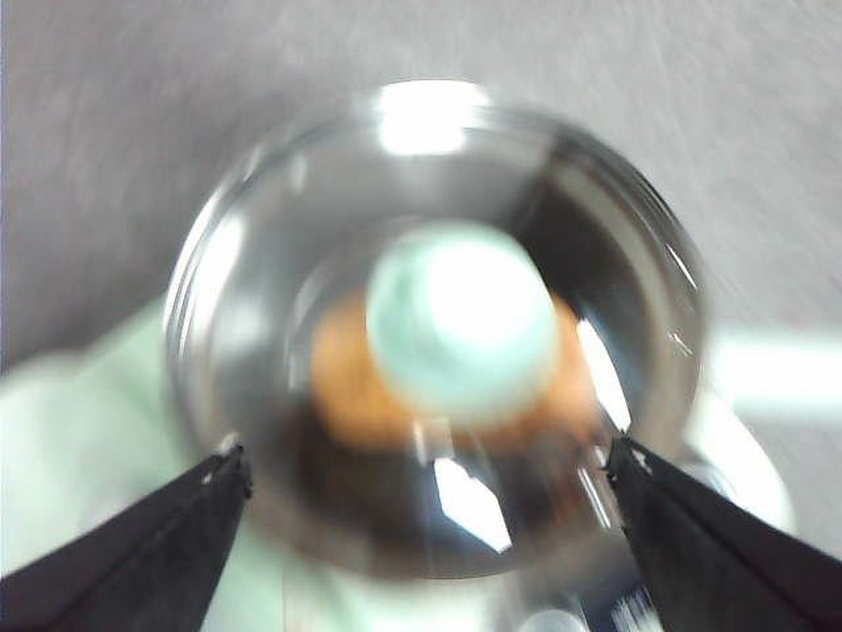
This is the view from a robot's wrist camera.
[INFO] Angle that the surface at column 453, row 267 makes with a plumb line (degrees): 88
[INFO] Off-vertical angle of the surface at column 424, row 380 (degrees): 51
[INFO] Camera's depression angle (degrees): 76
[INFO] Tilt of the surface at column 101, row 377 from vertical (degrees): 28
